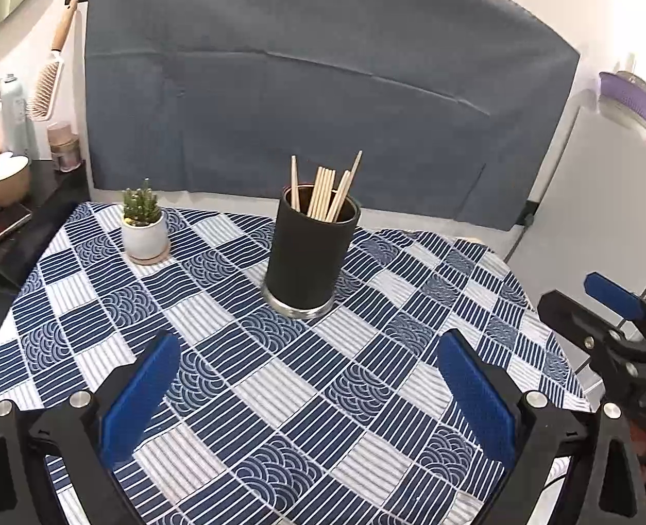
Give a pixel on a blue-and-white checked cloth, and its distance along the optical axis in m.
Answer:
(257, 387), 0.356 m

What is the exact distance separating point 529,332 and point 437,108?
20.31 inches

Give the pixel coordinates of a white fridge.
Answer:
(618, 206)

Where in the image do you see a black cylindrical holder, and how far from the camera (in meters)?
(309, 258), 0.399 meters

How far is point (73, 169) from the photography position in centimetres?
49.1

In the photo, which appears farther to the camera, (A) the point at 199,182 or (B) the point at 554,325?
(A) the point at 199,182

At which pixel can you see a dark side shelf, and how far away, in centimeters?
(49, 204), 41.7 centimeters

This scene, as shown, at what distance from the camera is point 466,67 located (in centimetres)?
54.5

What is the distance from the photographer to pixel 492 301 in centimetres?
59.9

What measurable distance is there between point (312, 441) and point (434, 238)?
1.808ft

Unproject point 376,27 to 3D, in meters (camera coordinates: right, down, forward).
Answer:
(0.108, -0.442, 0.475)

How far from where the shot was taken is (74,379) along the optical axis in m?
0.277

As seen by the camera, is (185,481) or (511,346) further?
(511,346)

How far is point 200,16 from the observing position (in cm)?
40.6

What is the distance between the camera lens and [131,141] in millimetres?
532

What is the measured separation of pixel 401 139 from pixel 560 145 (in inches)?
22.14

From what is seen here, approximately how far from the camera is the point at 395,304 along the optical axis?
531mm

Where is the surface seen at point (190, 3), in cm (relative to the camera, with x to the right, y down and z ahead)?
(-23.0, -45.8, 38.5)

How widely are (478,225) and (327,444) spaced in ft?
2.497

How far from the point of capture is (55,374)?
269 mm

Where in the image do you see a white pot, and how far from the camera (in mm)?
(144,224), 428 mm

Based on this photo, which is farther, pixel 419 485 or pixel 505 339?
pixel 505 339
